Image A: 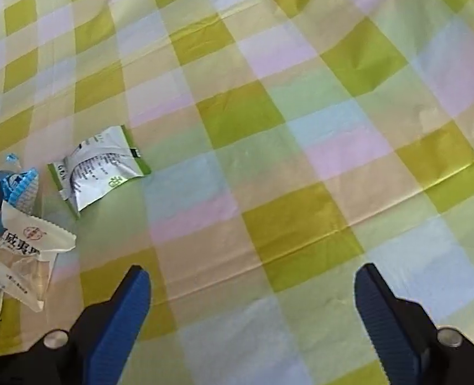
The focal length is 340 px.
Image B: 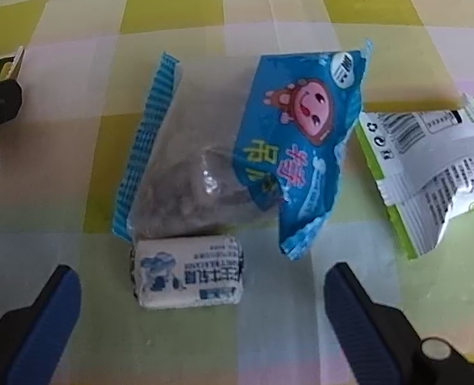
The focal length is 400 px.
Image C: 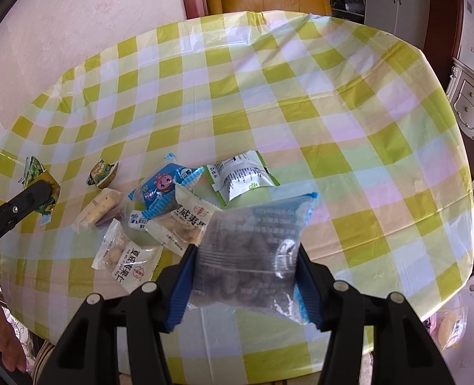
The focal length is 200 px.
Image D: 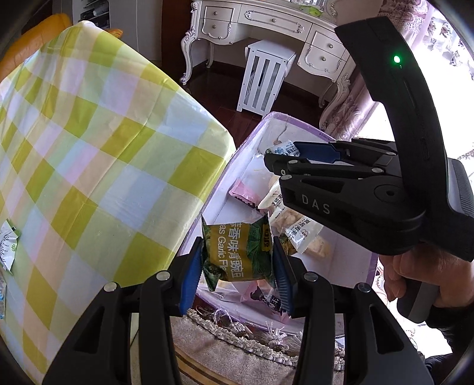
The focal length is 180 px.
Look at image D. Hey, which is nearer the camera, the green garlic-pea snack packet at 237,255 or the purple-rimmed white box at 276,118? the green garlic-pea snack packet
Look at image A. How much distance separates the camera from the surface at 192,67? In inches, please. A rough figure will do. 12 inches
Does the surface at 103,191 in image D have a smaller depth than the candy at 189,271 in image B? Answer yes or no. no
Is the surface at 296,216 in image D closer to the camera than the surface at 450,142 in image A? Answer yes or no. no
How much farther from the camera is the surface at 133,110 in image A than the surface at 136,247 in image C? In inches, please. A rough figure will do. 4 inches
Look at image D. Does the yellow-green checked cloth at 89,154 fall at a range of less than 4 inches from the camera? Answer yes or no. no
